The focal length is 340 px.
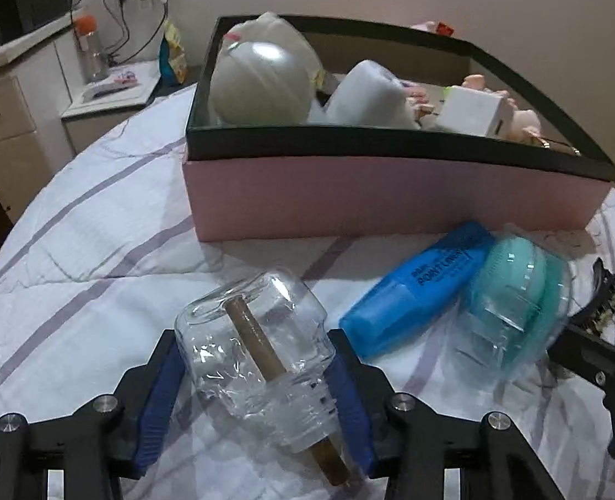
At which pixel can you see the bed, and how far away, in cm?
[82,240], 14.3 cm

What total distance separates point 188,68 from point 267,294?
4.165 feet

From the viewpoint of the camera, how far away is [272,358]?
0.345 ft

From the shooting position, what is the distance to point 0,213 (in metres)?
1.053

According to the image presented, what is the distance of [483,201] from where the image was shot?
0.533ft

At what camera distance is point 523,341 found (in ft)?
0.335

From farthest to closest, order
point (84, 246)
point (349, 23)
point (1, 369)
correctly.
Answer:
1. point (349, 23)
2. point (84, 246)
3. point (1, 369)

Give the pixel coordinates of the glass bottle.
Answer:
[253, 356]

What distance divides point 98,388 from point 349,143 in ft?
0.442

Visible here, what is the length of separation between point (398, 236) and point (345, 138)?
2.51 inches

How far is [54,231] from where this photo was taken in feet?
0.475

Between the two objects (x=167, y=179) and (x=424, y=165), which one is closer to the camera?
(x=424, y=165)

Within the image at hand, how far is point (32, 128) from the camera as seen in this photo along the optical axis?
651 millimetres

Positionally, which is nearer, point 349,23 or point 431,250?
point 431,250

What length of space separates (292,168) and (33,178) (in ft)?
3.446

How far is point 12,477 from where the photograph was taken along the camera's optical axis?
0.035 meters

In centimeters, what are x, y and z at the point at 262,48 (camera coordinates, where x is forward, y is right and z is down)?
(12.3, -1.6, -8.4)

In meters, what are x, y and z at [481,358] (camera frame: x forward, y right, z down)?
(0.117, 0.070, 0.041)

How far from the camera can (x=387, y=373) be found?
12.0 cm
